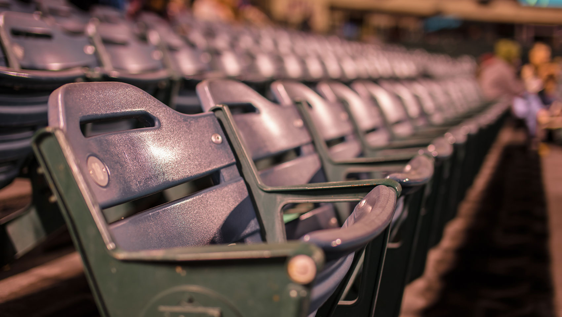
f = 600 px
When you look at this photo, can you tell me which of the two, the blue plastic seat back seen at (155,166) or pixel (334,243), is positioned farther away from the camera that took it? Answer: blue plastic seat back seen at (155,166)
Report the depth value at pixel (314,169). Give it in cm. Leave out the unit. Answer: 153.8
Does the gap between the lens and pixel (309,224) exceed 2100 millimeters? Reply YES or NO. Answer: NO
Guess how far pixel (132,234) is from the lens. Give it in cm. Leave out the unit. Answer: 103.1
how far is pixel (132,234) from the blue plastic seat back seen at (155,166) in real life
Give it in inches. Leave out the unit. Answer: 5.5
